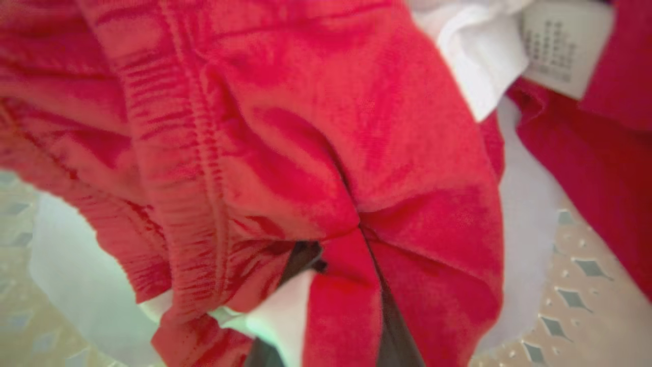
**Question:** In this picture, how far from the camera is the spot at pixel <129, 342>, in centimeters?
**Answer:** 10.5 centimeters

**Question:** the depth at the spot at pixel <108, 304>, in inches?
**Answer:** 4.2 inches

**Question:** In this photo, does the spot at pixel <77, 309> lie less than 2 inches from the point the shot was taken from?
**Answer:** nope

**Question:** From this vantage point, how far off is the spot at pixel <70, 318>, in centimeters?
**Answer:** 9.9 centimeters

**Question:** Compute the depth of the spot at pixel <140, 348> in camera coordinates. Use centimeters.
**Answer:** 10.5 centimeters

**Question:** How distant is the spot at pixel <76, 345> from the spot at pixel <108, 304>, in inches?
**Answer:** 0.7 inches

